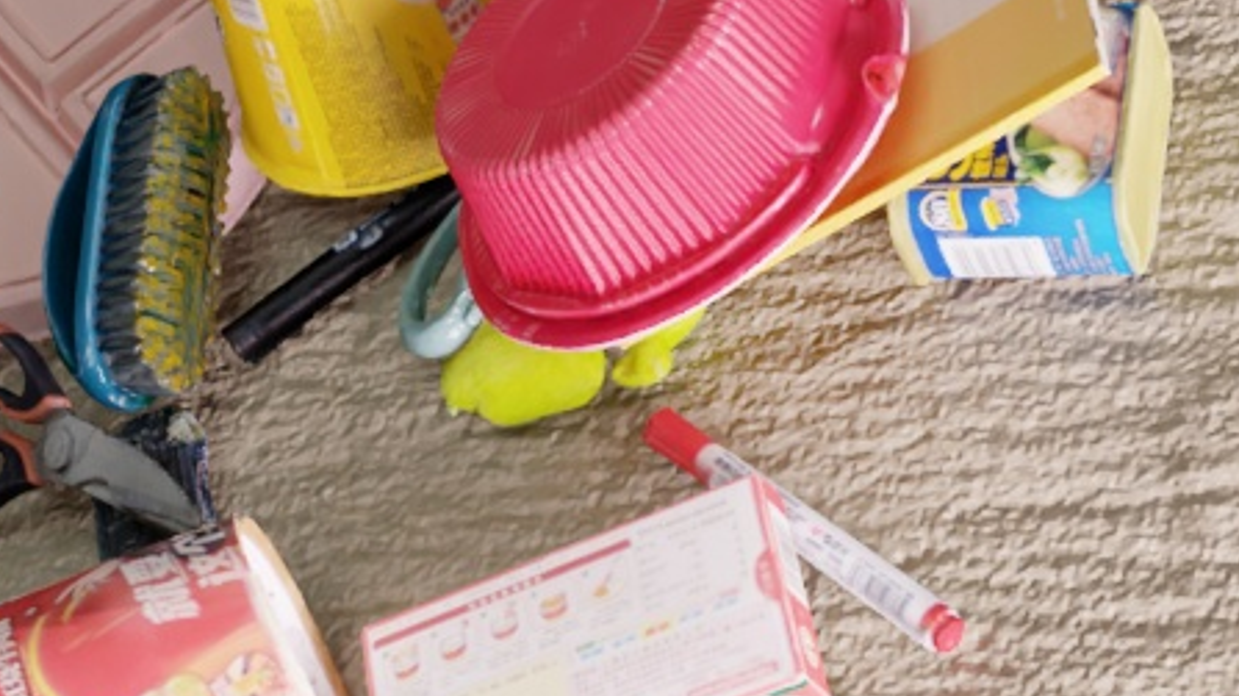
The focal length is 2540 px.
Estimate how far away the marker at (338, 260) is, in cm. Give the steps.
Edge pixels: (230, 351), (453, 185)
Actual span across the line of sight ≈ 11.1 cm
Span in the image = √((453 − 230)² + (351 − 185)²) = 278 px
Distance from the camera = focal length × actual span / span in the image = 2540 × 11.1 / 278 = 101.4 cm
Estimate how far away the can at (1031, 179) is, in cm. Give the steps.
Edge pixels: (908, 275), (1166, 39)
Actual span across the line of sight ≈ 12.4 cm
Span in the image = √((1166 − 908)² + (275 − 39)²) = 350 px
Distance from the camera = focal length × actual span / span in the image = 2540 × 12.4 / 350 = 90.0 cm
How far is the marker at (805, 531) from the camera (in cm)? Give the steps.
Edge pixels: (648, 421), (964, 643)
Actual span across the line of sight ≈ 13.2 cm
Span in the image = √((964 − 648)² + (643 − 421)²) = 386 px
Distance from the camera = focal length × actual span / span in the image = 2540 × 13.2 / 386 = 86.9 cm
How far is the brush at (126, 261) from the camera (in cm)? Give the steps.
Edge pixels: (147, 74), (119, 412)
Actual span across the line of sight ≈ 13.6 cm
Span in the image = √((147 − 119)² + (412 − 74)²) = 339 px
Distance from the camera = focal length × actual span / span in the image = 2540 × 13.6 / 339 = 101.9 cm
